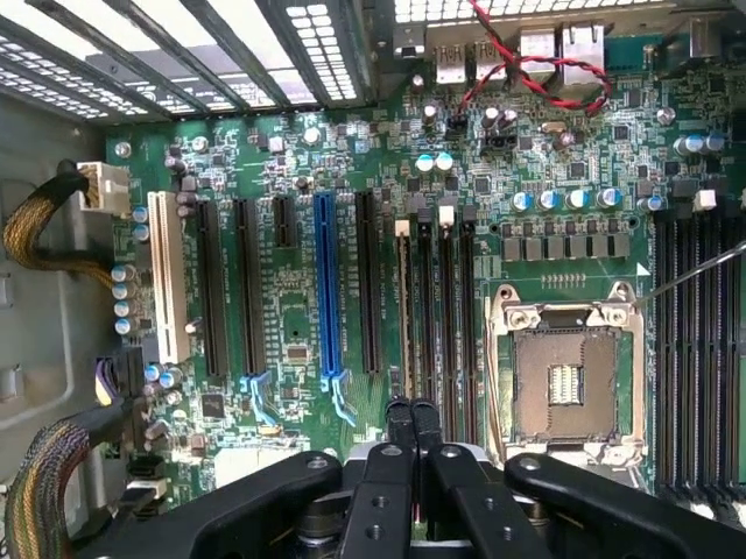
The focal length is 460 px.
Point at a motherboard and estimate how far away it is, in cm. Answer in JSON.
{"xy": [351, 153], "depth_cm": 23.1}
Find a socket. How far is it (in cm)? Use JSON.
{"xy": [568, 377], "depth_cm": 22.8}
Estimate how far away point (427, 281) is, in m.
0.227
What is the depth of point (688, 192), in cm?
21.4
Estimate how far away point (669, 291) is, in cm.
21.8
